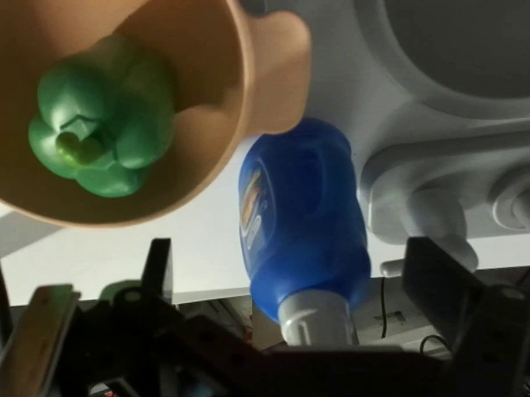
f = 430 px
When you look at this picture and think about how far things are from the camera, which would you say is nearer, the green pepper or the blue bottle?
The green pepper
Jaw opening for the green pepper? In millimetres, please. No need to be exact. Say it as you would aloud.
Forty-five millimetres
